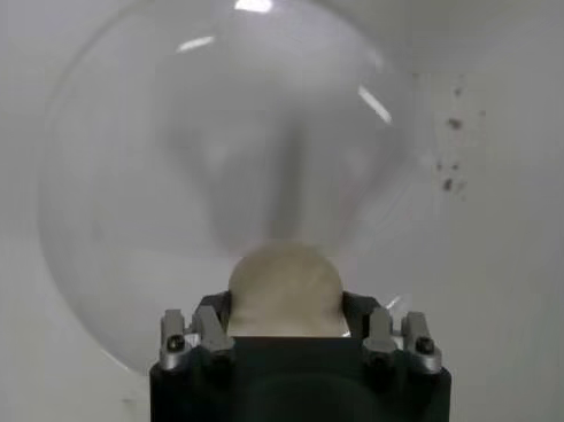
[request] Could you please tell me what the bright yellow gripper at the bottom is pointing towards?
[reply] The gripper is black and grey, not yellow.
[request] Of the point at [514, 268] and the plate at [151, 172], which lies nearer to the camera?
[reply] the plate at [151, 172]
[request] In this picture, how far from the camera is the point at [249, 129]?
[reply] 12.1 inches
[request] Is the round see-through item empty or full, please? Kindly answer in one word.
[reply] Empty
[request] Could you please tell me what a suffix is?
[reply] A suffix is a group of letters added to the end of a word to change its meaning or form.
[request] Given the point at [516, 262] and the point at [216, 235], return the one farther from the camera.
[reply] the point at [516, 262]
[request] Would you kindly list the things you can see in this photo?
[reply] There is a clear round dish-like item, a black and grey gripper with a beige rounded piece, and a pale surface with a few dark specks.
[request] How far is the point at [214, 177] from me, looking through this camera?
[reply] 12.0 inches
